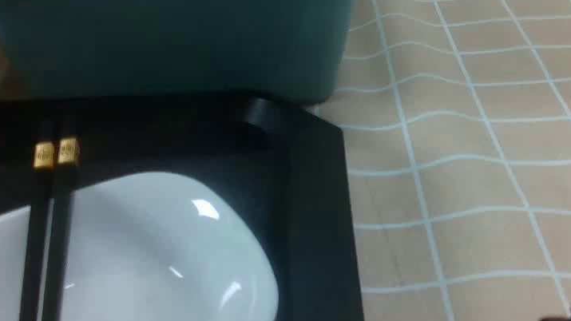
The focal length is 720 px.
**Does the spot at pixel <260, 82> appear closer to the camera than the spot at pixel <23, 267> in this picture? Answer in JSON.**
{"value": false}

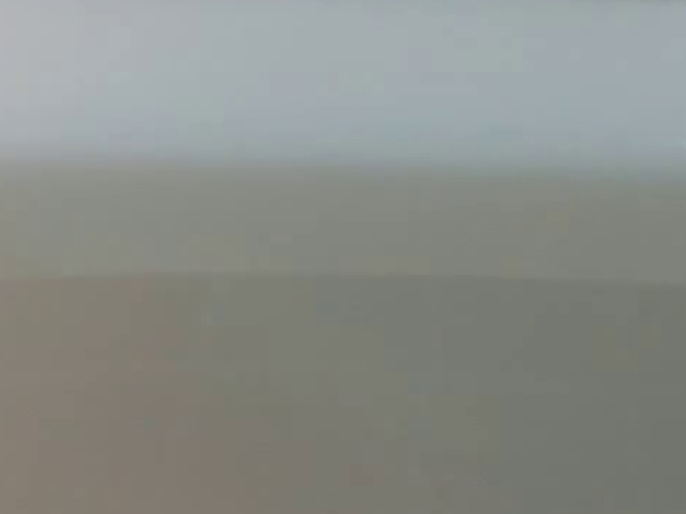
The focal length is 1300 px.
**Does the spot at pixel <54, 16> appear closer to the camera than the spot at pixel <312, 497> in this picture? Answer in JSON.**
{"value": true}

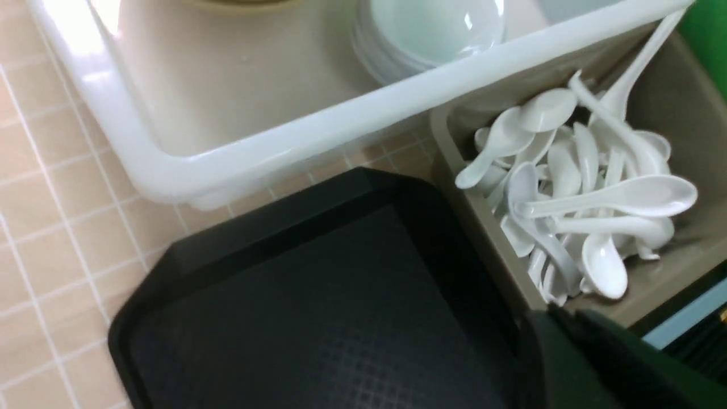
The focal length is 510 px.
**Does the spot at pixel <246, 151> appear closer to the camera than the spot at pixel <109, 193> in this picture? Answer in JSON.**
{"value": true}

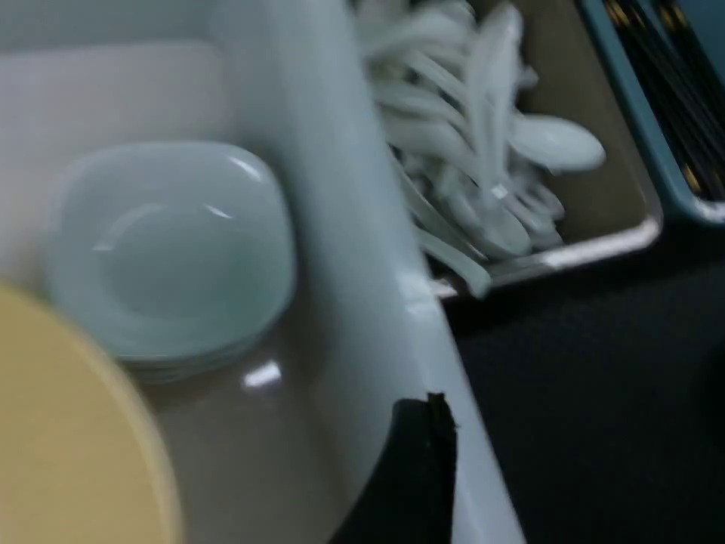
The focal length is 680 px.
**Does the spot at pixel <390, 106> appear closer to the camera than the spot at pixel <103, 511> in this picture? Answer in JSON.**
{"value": false}

